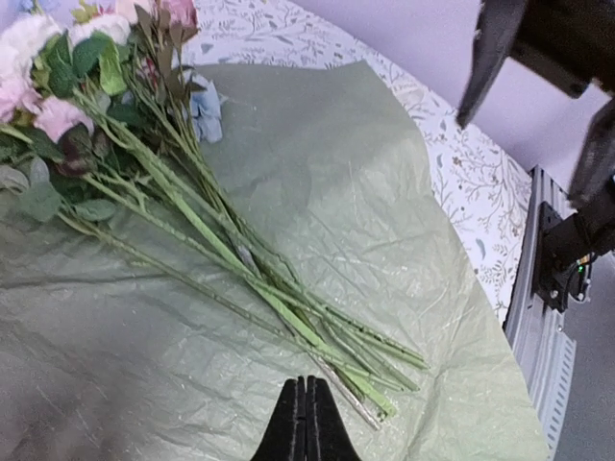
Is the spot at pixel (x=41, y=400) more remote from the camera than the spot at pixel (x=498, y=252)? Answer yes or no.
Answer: no
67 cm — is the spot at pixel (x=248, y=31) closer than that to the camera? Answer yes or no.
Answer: yes
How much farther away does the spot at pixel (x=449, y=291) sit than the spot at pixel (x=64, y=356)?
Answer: That's about 13.0 cm.
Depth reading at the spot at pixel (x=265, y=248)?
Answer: That's 25.2 cm.
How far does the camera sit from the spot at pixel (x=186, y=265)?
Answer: That's 23.7 cm.
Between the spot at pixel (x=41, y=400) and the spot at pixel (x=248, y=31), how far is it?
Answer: About 51.4 cm apart.
